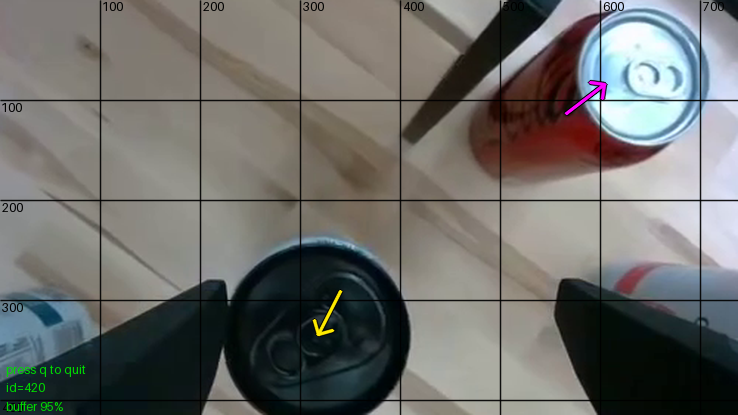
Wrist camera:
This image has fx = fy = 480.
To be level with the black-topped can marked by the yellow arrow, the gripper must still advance 24 millimeters.
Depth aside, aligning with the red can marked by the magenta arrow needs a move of 84 millimeters right and 41 millimeters up.
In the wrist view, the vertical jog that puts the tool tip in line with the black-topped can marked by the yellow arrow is 24 millimeters down.
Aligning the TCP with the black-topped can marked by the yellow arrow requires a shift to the left.
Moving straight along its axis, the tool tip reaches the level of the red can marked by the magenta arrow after 95 millimeters.
